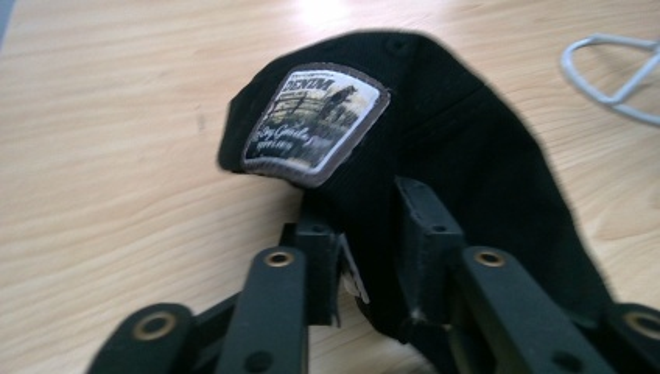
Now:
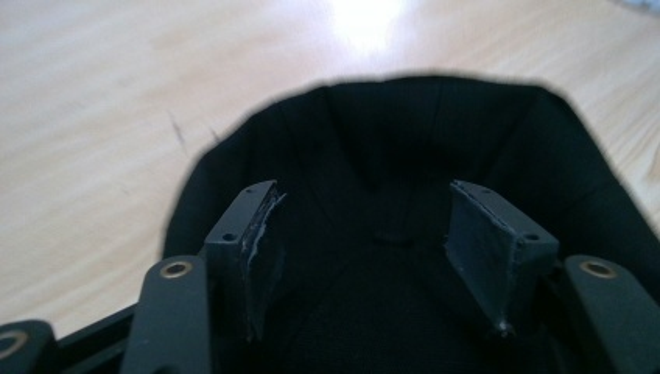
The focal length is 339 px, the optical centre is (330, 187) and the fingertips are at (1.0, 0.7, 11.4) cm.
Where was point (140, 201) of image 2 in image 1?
[153, 170]
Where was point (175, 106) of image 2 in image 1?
[202, 100]
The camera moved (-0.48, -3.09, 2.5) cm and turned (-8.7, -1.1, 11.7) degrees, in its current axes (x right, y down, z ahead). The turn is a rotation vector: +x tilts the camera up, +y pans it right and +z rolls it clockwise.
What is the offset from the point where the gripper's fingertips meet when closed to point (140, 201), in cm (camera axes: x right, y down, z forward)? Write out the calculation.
Same point in image 1: (153, 170)
Lens distortion: small
Without the rotation = (153, 170) rotated by (8.7, 1.1, -11.7) degrees = (154, 154)
Parallax in y = 154 - 201 = -47 px
Pixels from centre = 154 - 187 = -33 px
Depth = (focal length * move down - pixels from centre * move ahead) / parallax = (339 * (-3.09) - (-33) * 2.5) / (-47) = (-1047.51 - (-82.5)) / (-47) = -965.01 / (-47) = 20.5 cm
Right of the camera = (x - centre x) * depth / focal length = (140 - 330) * 20.5 / 339 = -11.5 cm
Down from the camera = (y - centre y) * depth / focal length = (201 - 187) * 20.5 / 339 = 0.8 cm
From the fingertips = (right, down, depth) - fingertips = (-11.5, 0.8, 20.5) - (1.0, 0.7, 11.4) = (-12.5, 0.1, 9.1) cm
If I closed now, would that point be between the fingertips? no
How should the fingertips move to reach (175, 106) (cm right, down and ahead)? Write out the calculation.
Same point in image 1: (202, 100)
Lens distortion: small
Without the rotation = (202, 100) rotated by (8.7, 1.1, -11.7) degrees = (183, 73)
Parallax in y = 73 - 106 = -33 px
Pixels from centre = 73 - 187 = -114 px
Depth = (focal length * move down - pixels from centre * move ahead) / parallax = (339 * (-3.09) - (-114) * 2.5) / (-33) = (-1047.51 - (-285)) / (-33) = -762.51 / (-33) = 23.1 cm
Right of the camera = (x - centre x) * depth / focal length = (175 - 330) * 23.1 / 339 = -10.6 cm
Down from the camera = (y - centre y) * depth / focal length = (106 - 187) * 23.1 / 339 = -5.5 cm
From the fingertips = (right, down, depth) - fingertips = (-10.6, -5.5, 23.1) - (1.0, 0.7, 11.4) = (-11.6, -6.2, 11.7) cm
If I closed now, would that point be between the fingertips? no
